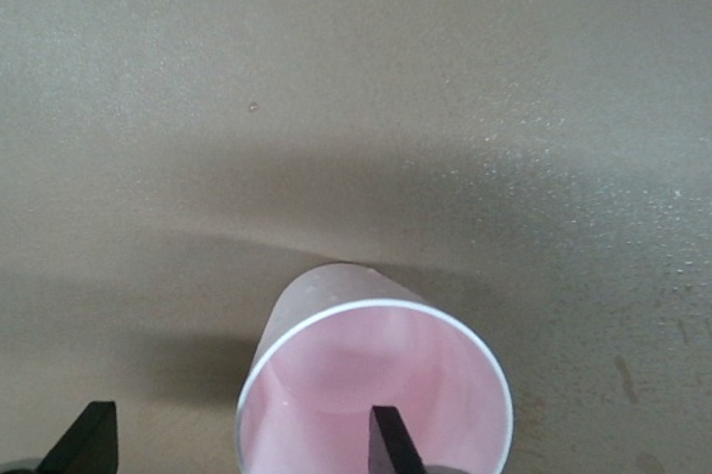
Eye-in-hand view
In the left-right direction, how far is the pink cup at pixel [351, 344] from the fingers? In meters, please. 0.041 meters right.
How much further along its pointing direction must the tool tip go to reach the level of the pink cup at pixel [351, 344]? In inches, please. 2.4 inches.
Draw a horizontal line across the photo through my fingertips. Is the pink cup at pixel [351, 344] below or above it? Above.
